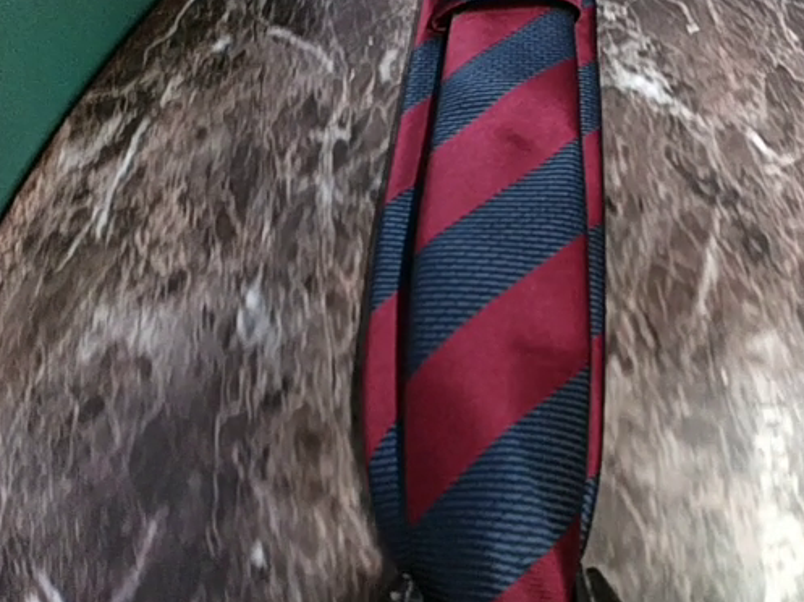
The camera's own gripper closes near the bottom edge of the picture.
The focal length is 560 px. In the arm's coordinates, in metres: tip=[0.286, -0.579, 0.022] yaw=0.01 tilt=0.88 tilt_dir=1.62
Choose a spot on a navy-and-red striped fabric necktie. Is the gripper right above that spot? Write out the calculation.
Navy-and-red striped fabric necktie: pixel (482, 355)
Where the gripper would land: (497, 595)
Gap right in the image ≈ -0.002 m
Gap up in the image ≈ 0.045 m
Image right, in the arm's axes = (cos(yaw), sin(yaw)) = (cos(0.01), sin(0.01)) = (1.000, 0.010)
Image up, in the arm's axes = (-sin(yaw), cos(yaw)) = (-0.010, 1.000)
Move = gap right × image right + gap up × image up = -0.002 × (1.000, 0.010) + 0.045 × (-0.010, 1.000) = (-0.002, 0.045) m
Target = tip + move = (0.286, -0.579) + (-0.002, 0.045) = (0.284, -0.534) m
Length of the move = √((-0.002)² + 0.045²) = 0.045 m
Lined up (within 0.02 m)? 0.045 ≥ 0.02, so no
